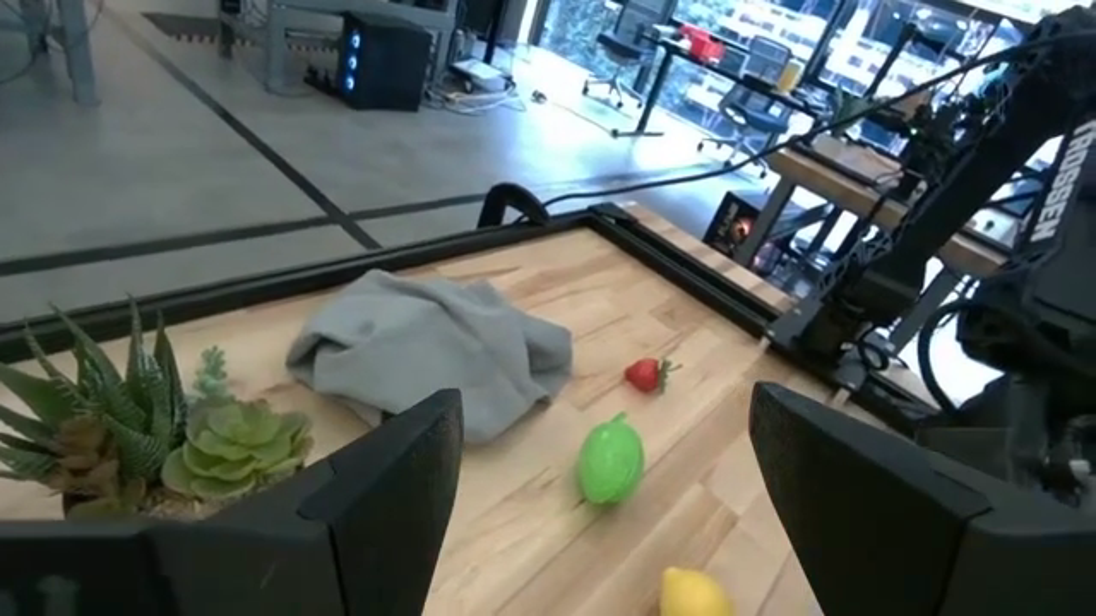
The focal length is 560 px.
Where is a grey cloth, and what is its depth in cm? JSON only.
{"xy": [408, 336], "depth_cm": 42.1}
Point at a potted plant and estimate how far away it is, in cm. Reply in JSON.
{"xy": [146, 450], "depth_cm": 25.0}
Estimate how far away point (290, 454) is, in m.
0.29
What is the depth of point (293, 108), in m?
3.09
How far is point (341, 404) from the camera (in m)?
0.42
